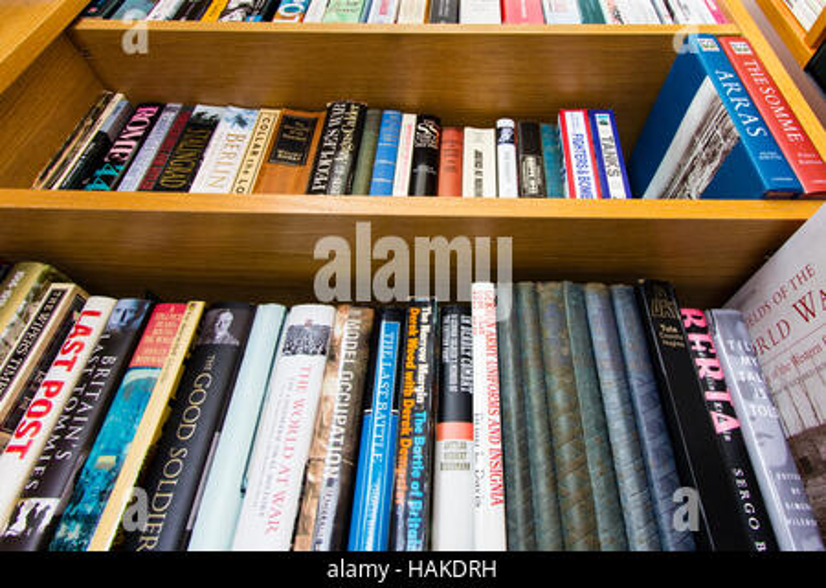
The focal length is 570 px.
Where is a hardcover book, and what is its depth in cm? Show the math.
Pixel: (415, 430)
Opposite edges: (408, 550), (423, 300)
Span in the image = √((423 − 408)² + (550 − 300)²) = 250 px
Real span ≈ 19.9 cm
Depth = focal length × real span / span in the image = 570 × 19.9 / 250 = 45.4 cm
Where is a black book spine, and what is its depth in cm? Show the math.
Pixel: (689, 427)
Opposite edges: (650, 280), (722, 550)
Span in the image = √((722 − 650)² + (550 − 280)²) = 279 px
Real span ≈ 21.4 cm
Depth = focal length × real span / span in the image = 570 × 21.4 / 279 = 43.7 cm
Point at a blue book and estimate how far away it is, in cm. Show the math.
Pixel: (237, 438)
Opposite edges: (208, 550), (272, 304)
Span in the image = √((272 − 208)² + (550 − 304)²) = 254 px
Real span ≈ 20.3 cm
Depth = focal length × real span / span in the image = 570 × 20.3 / 254 = 45.6 cm
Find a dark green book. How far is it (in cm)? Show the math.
Pixel: (593, 423)
Opposite edges: (569, 282), (615, 550)
Span in the image = √((615 − 569)² + (550 − 282)²) = 272 px
Real span ≈ 21.5 cm
Depth = focal length × real span / span in the image = 570 × 21.5 / 272 = 45.1 cm
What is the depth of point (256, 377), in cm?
49.2
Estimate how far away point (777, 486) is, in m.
0.431
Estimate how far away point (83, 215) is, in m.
0.522
